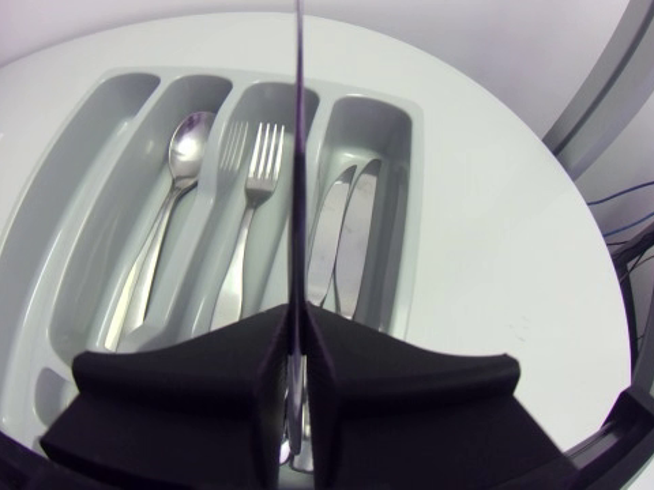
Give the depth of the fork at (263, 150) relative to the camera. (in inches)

8.8 inches.

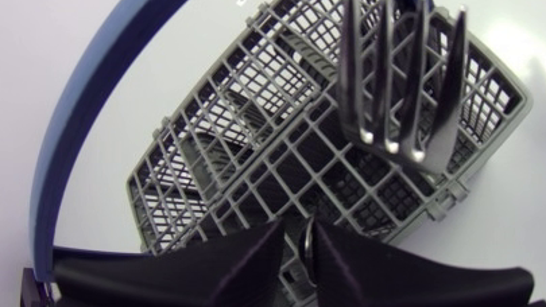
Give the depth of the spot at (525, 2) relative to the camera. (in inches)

7.2 inches.

